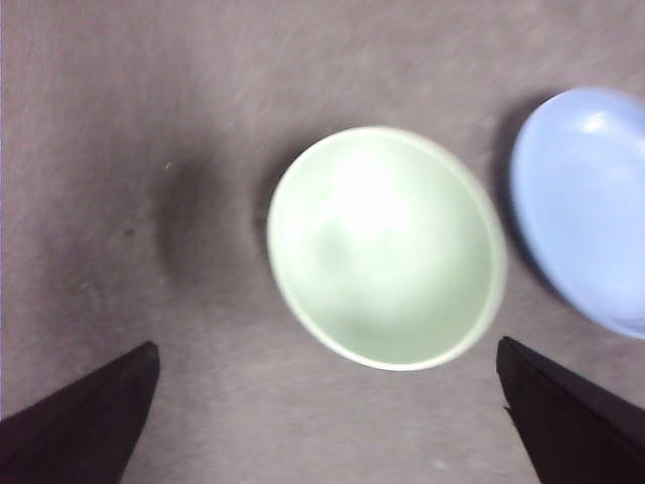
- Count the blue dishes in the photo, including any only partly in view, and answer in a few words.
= One blue dish
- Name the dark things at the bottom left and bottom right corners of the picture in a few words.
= The gripper's fingers
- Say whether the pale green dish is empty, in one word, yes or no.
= Yes
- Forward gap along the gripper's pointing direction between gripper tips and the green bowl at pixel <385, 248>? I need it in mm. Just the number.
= 184
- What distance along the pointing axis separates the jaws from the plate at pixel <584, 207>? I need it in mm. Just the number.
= 241
